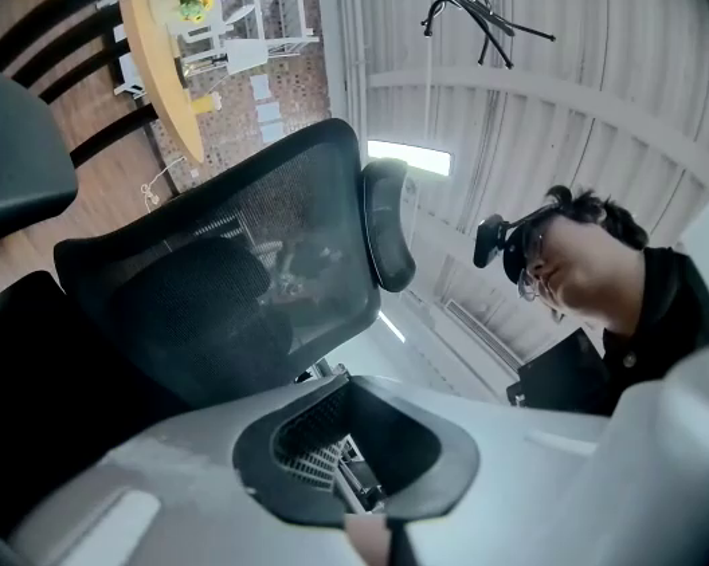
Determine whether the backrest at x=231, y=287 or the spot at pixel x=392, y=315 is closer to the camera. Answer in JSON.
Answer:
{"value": "backrest at x=231, y=287"}
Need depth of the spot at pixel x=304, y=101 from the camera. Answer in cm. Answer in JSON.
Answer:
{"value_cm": 195.9}
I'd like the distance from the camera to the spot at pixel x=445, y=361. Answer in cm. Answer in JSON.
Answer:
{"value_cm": 327.7}
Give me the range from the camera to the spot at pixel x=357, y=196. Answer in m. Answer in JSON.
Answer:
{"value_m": 0.410}
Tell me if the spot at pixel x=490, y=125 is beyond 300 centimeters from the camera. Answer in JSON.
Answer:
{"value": false}
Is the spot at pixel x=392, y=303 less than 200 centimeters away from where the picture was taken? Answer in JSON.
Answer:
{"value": false}
